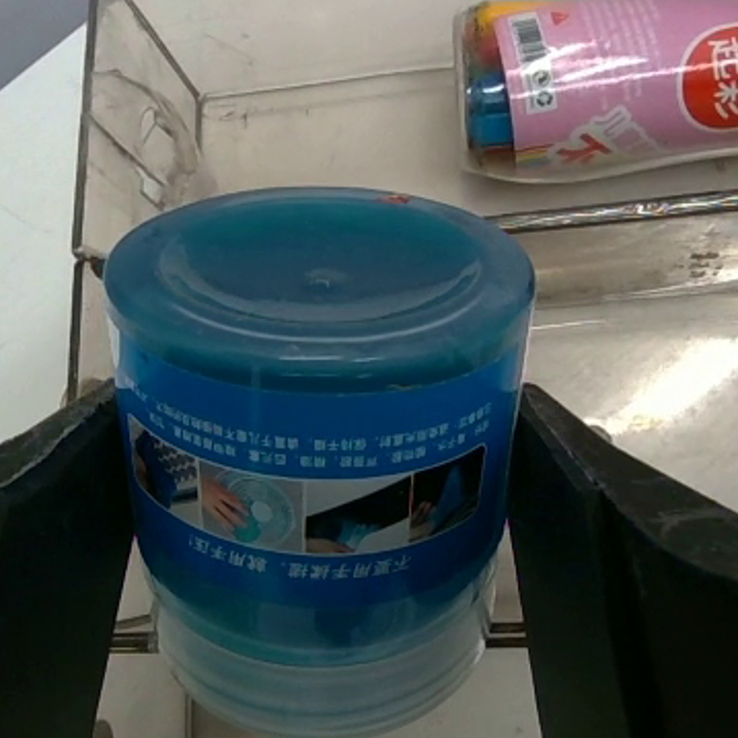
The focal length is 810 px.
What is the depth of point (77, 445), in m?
0.111
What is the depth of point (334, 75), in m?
0.253
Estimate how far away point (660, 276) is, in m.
0.216
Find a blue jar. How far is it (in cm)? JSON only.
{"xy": [319, 426], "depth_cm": 9.6}
